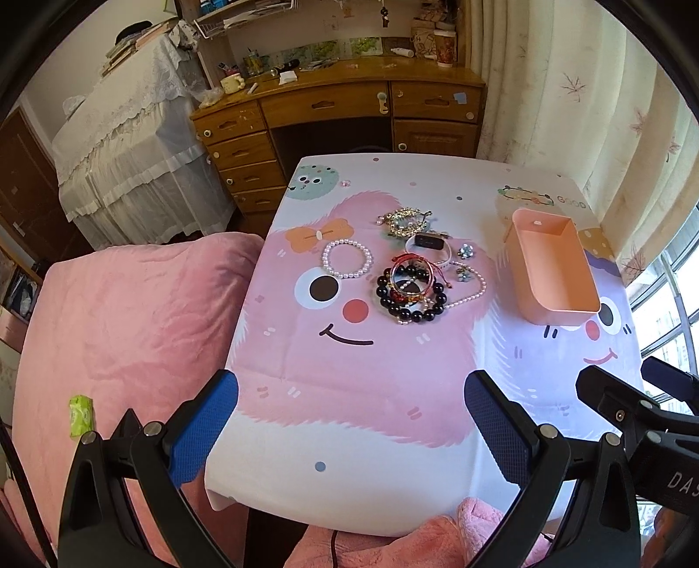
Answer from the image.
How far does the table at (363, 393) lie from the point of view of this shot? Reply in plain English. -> Relative to the camera, the table at (363, 393) sits at a depth of 11.8 inches.
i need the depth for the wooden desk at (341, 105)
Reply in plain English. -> The picture puts the wooden desk at (341, 105) at a depth of 31.6 inches.
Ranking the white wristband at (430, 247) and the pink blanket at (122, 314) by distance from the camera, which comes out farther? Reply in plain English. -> Of the two, the white wristband at (430, 247) and the pink blanket at (122, 314), the farther is the pink blanket.
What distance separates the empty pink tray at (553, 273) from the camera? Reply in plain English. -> The camera is separated from the empty pink tray at (553, 273) by 13.0 inches.
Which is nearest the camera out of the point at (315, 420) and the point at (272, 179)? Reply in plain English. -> Measured from the camera, the closer of the point at (315, 420) and the point at (272, 179) is the point at (315, 420).
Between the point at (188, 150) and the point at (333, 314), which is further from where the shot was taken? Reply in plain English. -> Between the point at (333, 314) and the point at (188, 150), the object deeper in the scene is the point at (188, 150).
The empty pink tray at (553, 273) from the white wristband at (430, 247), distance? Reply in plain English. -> The real-world distance between the empty pink tray at (553, 273) and the white wristband at (430, 247) is approximately 8.2 inches.
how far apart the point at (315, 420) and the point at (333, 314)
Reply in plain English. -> The Euclidean distance from the point at (315, 420) to the point at (333, 314) measures 5.4 inches.
